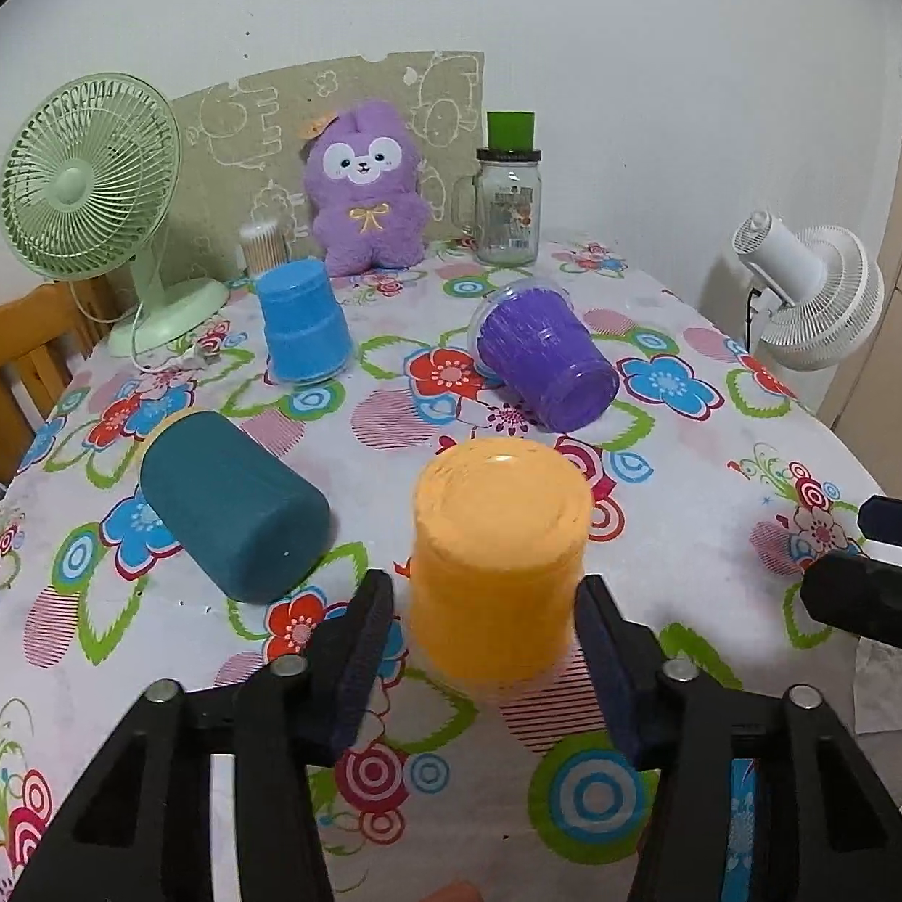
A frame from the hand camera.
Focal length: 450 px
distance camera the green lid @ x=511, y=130 37.7 centimetres
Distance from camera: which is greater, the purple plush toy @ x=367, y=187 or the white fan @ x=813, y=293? the white fan
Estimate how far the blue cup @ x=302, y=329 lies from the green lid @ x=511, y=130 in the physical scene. 32.0 centimetres
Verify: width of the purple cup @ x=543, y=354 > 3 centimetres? yes
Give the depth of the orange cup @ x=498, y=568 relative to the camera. 11.3 centimetres
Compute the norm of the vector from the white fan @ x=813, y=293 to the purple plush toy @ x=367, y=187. 68.4 centimetres
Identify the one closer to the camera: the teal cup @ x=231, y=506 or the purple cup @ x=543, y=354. the teal cup
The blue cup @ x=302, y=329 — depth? 28.1 centimetres
